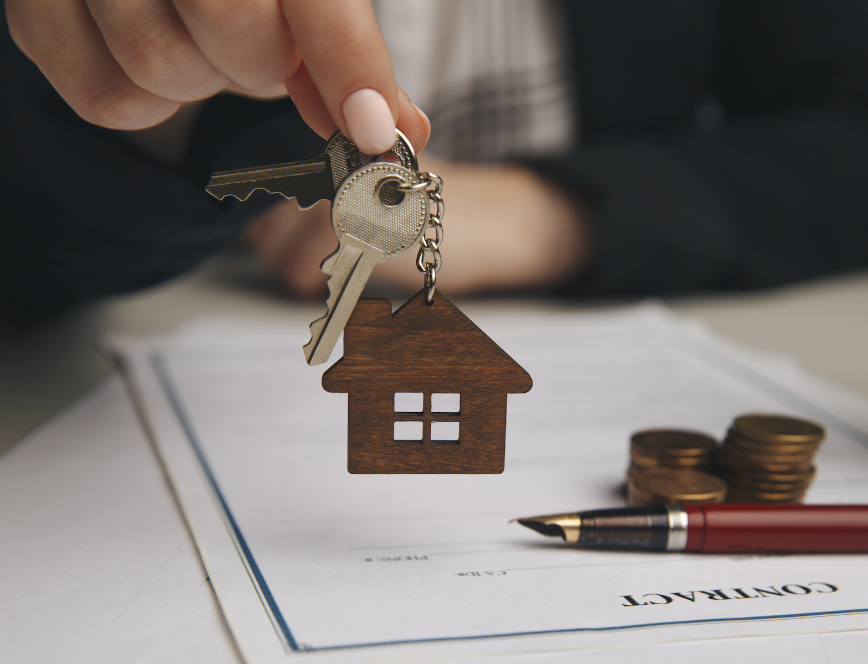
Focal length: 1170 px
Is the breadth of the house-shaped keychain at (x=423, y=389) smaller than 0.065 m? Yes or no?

Yes

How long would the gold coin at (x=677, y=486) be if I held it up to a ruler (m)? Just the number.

0.025

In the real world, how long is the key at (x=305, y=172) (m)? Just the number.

0.049

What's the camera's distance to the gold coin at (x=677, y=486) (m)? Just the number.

0.300

